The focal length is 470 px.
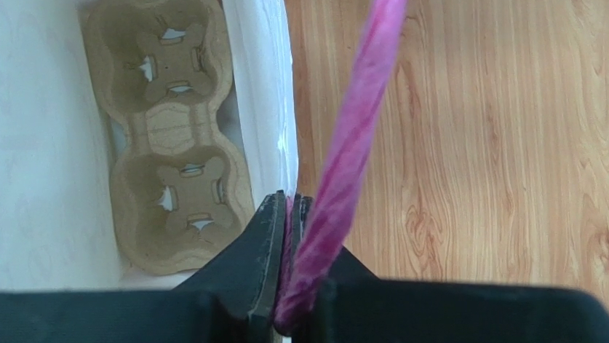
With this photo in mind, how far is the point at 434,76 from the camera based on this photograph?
425mm

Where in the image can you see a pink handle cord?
[361, 101]

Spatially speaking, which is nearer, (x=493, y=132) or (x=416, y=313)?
(x=416, y=313)

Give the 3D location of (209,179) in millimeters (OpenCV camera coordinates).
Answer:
(-77, 6, 377)

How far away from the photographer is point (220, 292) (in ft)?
0.255

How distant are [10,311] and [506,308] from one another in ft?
0.116

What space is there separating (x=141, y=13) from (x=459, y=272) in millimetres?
356

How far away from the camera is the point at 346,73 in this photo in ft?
1.348

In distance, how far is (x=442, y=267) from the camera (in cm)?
43.7

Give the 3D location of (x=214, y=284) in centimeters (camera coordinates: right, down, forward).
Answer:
(-1.6, 1.9, 8.1)

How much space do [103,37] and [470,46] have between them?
316 mm

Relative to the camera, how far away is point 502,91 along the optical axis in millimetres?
437

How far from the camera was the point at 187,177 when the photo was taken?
0.376 m

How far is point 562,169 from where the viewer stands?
0.453 metres

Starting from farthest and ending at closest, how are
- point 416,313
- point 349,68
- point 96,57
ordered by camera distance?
point 349,68, point 96,57, point 416,313

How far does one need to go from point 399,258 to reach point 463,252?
62 millimetres

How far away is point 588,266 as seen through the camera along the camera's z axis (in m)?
0.463

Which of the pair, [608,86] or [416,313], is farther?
[608,86]
